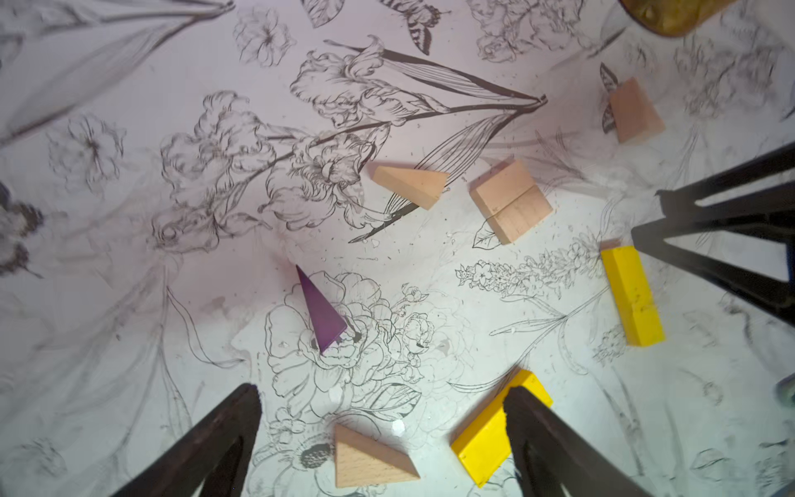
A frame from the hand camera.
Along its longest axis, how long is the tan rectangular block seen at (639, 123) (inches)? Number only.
2.5
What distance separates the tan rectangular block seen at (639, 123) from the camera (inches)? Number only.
12.0
